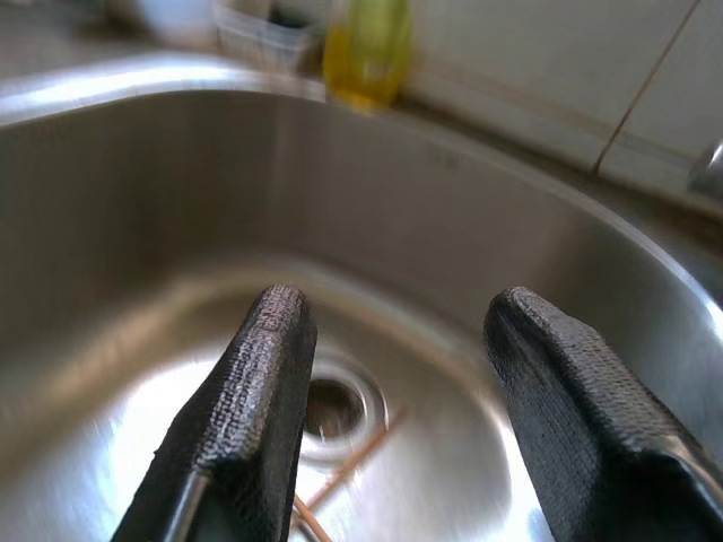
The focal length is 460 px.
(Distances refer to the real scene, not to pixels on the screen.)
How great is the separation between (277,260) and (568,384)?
42.1cm

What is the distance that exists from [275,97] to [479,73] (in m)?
0.176

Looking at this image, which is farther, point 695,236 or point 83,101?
point 695,236

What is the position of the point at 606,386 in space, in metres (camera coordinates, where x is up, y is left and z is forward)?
(-0.017, -0.034, 0.064)

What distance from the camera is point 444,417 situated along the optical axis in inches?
16.24

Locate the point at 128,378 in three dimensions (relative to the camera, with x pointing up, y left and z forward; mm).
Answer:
(-94, 190, 374)

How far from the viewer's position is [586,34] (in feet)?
1.134

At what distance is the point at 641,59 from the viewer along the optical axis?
338mm

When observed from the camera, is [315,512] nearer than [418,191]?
Yes

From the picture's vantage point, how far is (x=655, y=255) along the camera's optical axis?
312mm

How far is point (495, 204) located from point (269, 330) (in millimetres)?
333

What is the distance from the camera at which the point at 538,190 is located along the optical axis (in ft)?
1.170

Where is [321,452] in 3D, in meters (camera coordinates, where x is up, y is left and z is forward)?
(-0.152, 0.032, 0.371)

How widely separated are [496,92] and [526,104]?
1.11 inches

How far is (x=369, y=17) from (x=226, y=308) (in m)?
0.284

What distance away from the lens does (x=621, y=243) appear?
32.5 centimetres

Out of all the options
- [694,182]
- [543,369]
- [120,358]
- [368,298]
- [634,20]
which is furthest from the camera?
[368,298]

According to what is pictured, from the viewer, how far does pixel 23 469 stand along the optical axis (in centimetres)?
31.5

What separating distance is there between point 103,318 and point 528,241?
1.160 ft

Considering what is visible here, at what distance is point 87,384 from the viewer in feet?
1.175

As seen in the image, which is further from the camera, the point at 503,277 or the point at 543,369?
the point at 503,277

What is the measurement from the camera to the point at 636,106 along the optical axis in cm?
35.5

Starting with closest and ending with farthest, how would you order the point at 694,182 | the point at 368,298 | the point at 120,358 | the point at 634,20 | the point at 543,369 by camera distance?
the point at 543,369 → the point at 694,182 → the point at 634,20 → the point at 120,358 → the point at 368,298
